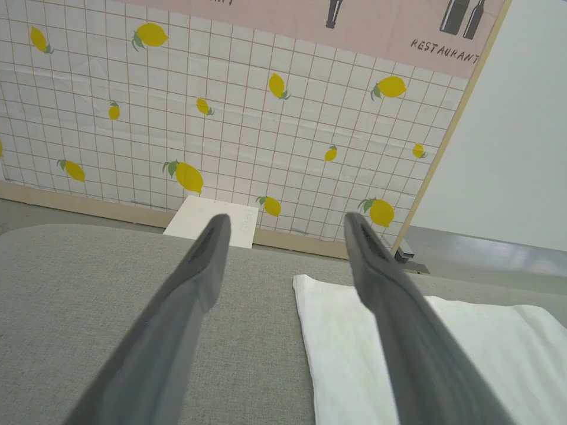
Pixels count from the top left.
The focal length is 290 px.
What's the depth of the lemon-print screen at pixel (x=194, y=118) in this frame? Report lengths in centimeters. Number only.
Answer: 76.0
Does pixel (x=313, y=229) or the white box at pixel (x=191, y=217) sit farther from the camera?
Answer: pixel (x=313, y=229)
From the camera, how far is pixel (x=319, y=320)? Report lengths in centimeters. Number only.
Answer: 29.9
